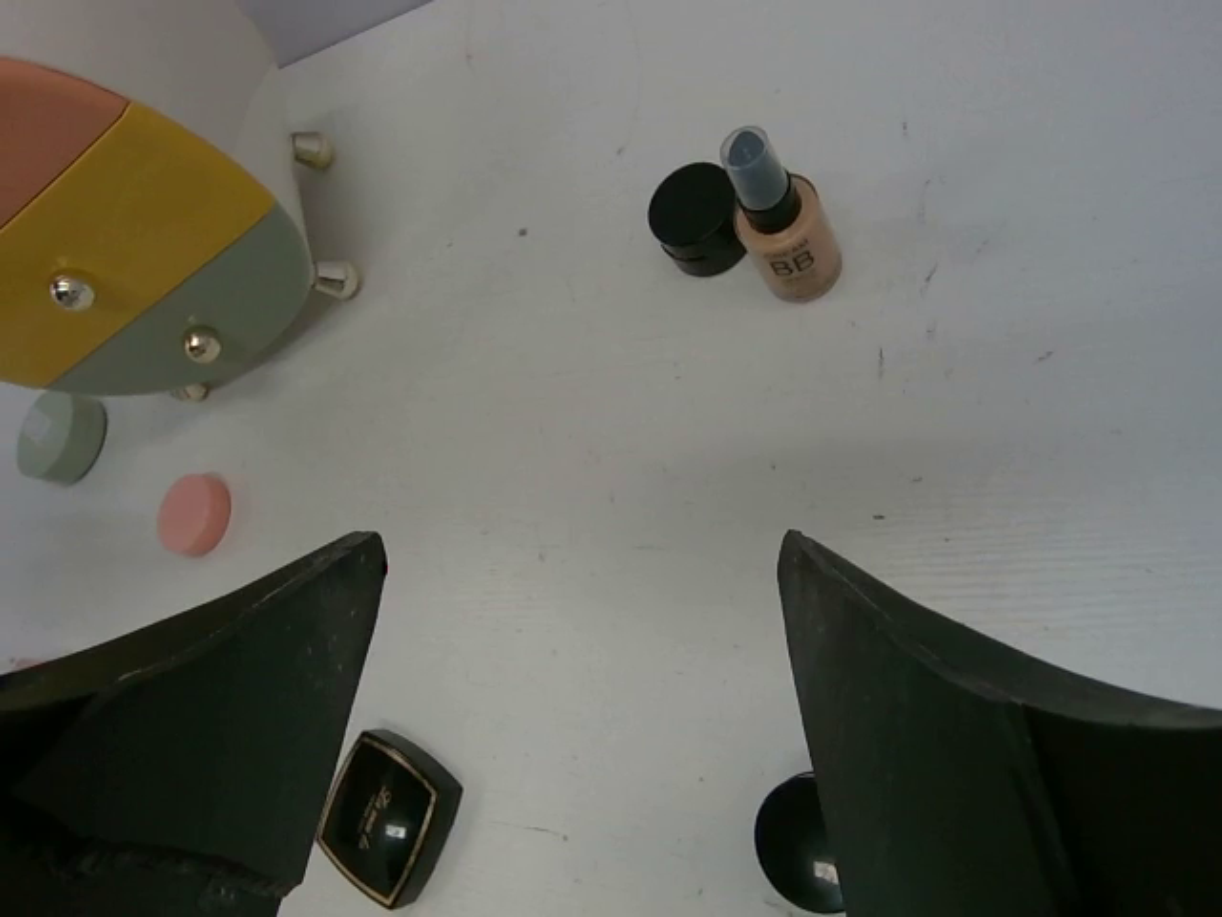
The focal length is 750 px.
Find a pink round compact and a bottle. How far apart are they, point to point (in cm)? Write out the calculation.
Pink round compact: at (193, 516), depth ≈ 49.9 cm
Bottle: at (783, 228), depth ≈ 30.6 cm
Gap in the image plane ≈ 37.5 cm
Depth gap = 49.9 - 30.6 = 19.3 cm
Straight-line distance = √(gap in the image plane² + depth gap²) = √(37.5² + 19.3²) = 42.2 cm
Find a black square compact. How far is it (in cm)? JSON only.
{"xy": [392, 803], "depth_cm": 36.5}
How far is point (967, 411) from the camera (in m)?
0.307
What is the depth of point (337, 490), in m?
0.464
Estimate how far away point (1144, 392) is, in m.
0.280
